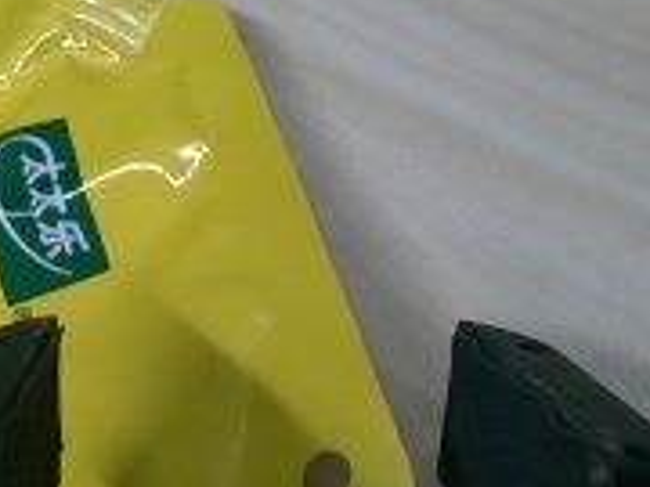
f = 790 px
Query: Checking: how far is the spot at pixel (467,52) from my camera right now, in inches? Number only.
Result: 5.8
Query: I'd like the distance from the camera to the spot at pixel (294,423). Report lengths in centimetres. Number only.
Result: 11.7
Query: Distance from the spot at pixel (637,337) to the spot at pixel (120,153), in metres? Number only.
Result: 0.086
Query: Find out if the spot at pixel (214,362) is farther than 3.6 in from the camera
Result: Yep.
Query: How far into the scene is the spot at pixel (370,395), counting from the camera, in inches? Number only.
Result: 4.6
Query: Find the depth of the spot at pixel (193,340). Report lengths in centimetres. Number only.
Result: 12.1
